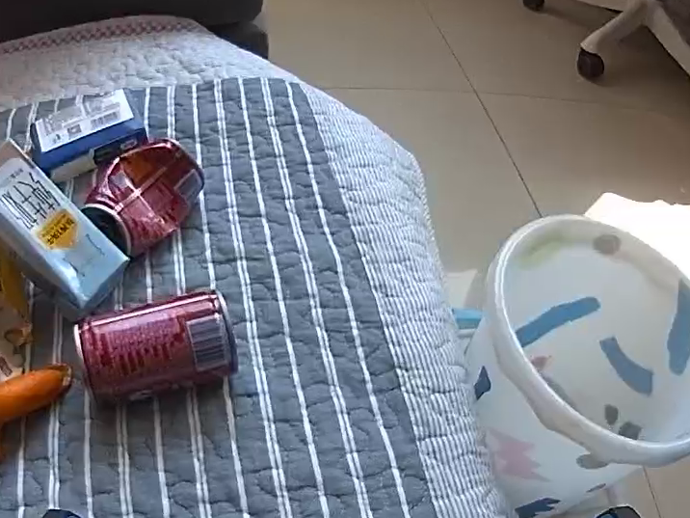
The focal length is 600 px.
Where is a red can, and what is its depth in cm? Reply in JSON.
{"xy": [159, 346], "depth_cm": 30.9}
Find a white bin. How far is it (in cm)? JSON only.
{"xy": [598, 359], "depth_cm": 48.5}
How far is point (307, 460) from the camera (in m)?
0.328
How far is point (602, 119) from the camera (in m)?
1.032
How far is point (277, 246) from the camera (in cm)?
40.6
